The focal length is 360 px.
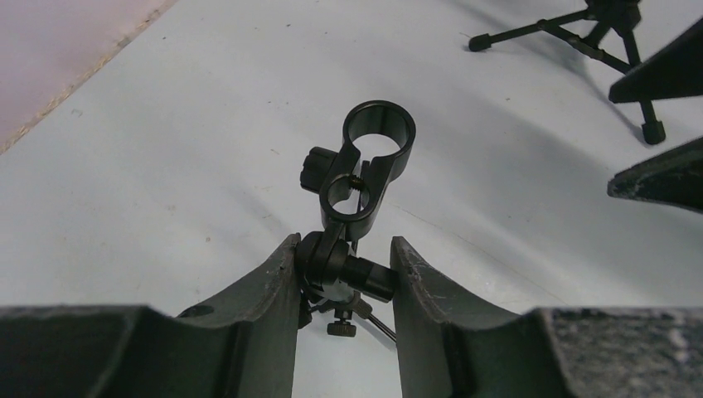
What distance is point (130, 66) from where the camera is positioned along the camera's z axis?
1.326ft

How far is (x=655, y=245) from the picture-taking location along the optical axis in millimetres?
301

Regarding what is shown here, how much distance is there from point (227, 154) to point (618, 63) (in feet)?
1.249

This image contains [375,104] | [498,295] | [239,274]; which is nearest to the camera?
[375,104]

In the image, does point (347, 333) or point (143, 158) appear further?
point (143, 158)

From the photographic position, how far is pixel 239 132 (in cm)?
36.5

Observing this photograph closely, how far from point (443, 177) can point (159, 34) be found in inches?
14.45

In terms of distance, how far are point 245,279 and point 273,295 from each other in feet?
0.058

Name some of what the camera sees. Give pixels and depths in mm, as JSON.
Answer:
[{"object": "small tripod stand", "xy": [380, 174], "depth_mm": 133}]

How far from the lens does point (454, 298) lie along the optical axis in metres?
0.083

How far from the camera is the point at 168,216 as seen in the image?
0.342 m

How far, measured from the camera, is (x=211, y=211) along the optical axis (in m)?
0.341

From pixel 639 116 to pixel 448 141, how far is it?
0.603ft

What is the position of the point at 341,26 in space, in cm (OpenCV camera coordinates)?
(-1.5, -19.4, 39.8)

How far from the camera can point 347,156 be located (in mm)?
135

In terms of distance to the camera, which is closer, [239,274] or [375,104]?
[375,104]

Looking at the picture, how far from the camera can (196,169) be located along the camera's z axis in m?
0.356

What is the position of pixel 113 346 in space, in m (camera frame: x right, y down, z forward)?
(-0.023, 0.014, 0.033)
